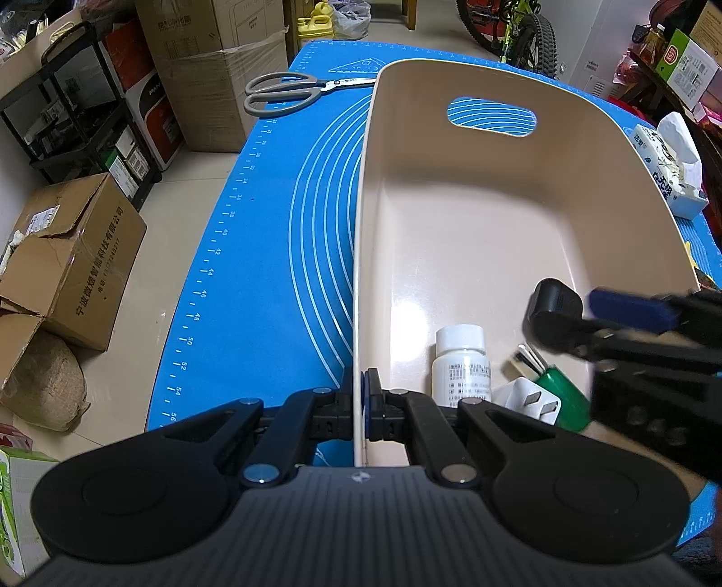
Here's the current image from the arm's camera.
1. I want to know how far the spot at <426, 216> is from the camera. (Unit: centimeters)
about 28.0cm
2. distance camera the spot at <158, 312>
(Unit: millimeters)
about 713mm
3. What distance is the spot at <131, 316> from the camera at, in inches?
about 27.8in
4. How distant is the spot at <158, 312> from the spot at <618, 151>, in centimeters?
about 88.5cm
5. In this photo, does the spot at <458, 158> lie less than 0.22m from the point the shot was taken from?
no
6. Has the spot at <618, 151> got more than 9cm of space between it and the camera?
yes
